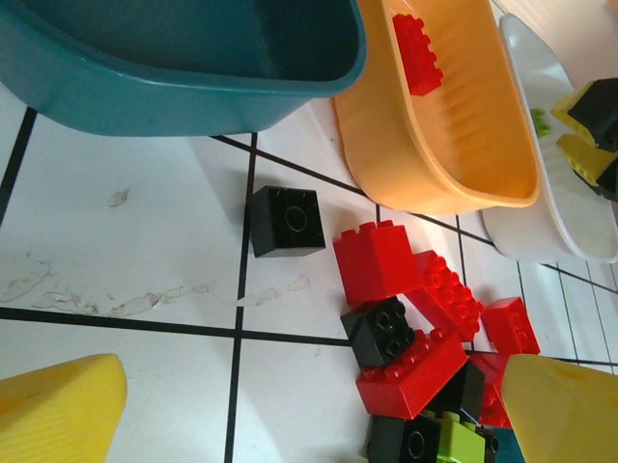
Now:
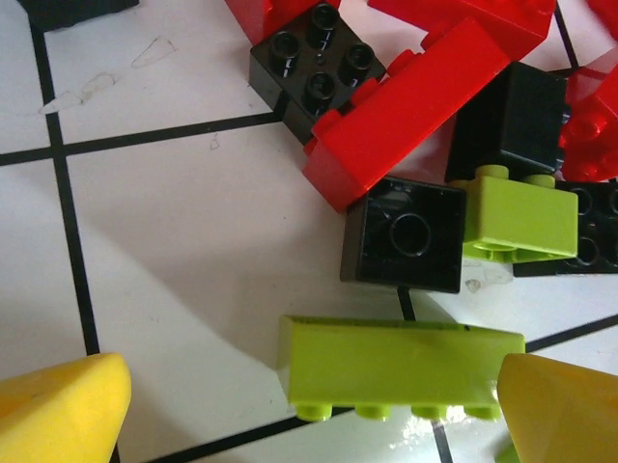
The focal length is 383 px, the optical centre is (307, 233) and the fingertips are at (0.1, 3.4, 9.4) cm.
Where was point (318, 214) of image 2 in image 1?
[358, 411]
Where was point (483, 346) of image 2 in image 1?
out of view
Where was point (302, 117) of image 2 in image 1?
[375, 358]
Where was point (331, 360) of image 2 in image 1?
out of view
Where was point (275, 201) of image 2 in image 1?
[340, 398]
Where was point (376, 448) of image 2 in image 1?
out of view
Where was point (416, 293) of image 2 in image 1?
out of view
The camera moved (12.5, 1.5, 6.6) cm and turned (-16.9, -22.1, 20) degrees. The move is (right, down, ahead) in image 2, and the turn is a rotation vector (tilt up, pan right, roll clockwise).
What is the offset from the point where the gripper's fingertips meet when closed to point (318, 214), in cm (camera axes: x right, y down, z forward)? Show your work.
In image 1: (358, 411)
Lens distortion: small
Without the rotation = (358, 411) rotated by (16.9, 22.1, -20) degrees = (557, 249)
Parallax in x = 557 − 318 = 239 px
Pixels from centre = 557 − 307 = 250 px
Depth = (focal length × move right − pixels from centre × move ahead) / parallax = (383 × 12.5 − 250 × 6.6) / 239 = (4787.5 − 1650) / 239 = 3137.5 / 239 = 13.1 cm
Right of the camera = (x − centre x) × depth / focal length = (318 − 307) × 13.1 / 383 = 0.4 cm
Down from the camera = (y − centre y) × depth / focal length = (214 − 233) × 13.1 / 383 = -0.6 cm
From the fingertips = (right, down, depth) − fingertips = (0.4, -0.6, 13.1) − (0.1, 3.4, 9.4) = (0.3, -4.0, 3.7) cm
Between the fingers? no
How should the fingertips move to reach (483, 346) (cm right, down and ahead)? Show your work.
In image 1: out of view, so can't triangulate
Estimated depth ≈ 10.5 cm
Right of the camera = (x − centre x) × depth / focal length = (483 − 307) × 10.5 / 383 = 4.8 cm
Down from the camera = (y − centre y) × depth / focal length = (346 − 233) × 10.5 / 383 = 3.1 cm
From the fingertips = (right, down, depth) − fingertips = (4.8, 3.1, 10.5) − (0.1, 3.4, 9.4) = (4.7, -0.3, 1.1) cm
Between the fingers? maybe
